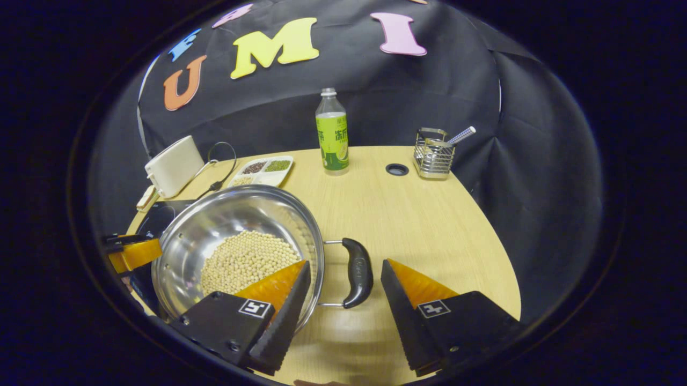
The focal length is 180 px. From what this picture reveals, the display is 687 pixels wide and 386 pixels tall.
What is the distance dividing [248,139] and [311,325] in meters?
0.720

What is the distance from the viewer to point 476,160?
2.086 feet

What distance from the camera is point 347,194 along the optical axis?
333 mm

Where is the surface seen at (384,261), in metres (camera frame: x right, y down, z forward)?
(0.034, 0.062, 0.136)

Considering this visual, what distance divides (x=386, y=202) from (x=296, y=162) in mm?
289

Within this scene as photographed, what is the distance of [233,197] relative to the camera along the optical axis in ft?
0.796

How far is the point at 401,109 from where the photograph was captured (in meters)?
0.524

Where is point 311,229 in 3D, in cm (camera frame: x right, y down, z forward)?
(-3.6, 3.9, 18.2)

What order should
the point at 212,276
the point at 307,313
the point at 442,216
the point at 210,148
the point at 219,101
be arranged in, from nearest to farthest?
the point at 307,313
the point at 212,276
the point at 442,216
the point at 219,101
the point at 210,148

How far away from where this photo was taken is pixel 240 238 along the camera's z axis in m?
0.248

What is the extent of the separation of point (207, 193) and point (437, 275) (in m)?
0.536

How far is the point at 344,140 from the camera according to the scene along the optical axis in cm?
34.0

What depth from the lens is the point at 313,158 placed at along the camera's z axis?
0.466m

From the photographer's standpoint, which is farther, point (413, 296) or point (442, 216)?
point (442, 216)

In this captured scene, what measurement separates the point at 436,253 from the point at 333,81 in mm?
617

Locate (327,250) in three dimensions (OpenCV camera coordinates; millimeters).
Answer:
(-26, 86, 234)

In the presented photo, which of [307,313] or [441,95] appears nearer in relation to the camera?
[307,313]

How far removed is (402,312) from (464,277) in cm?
16.3

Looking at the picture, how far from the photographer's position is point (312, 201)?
1.059ft

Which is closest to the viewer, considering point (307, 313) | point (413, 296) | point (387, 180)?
point (413, 296)

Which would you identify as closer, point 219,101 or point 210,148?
point 219,101

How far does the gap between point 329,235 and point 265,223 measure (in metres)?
0.106

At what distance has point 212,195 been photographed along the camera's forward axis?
23.1 centimetres
